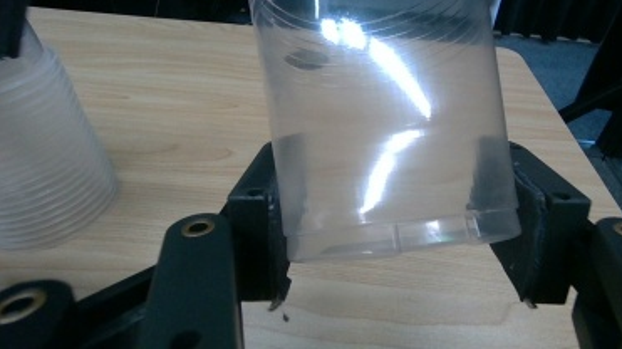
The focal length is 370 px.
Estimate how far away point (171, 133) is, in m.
0.284
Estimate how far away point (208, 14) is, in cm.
176.7
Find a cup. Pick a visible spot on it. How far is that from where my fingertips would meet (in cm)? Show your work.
Where the fingertips would meet: at (381, 168), depth: about 11.2 cm
Cup: at (373, 14), depth: about 7.2 cm
Forward = object depth - fingertip depth = 7.2 - 11.2 = -4.0 cm
Right of the fingertips: about -0.5 cm
Down from the fingertips: about -3.3 cm
Distance = sqrt(forward^2 + right^2 + down^2) = sqrt((-4.0)^2 + (-0.5)^2 + (-3.3)^2) = 5.2 cm
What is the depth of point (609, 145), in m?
1.228
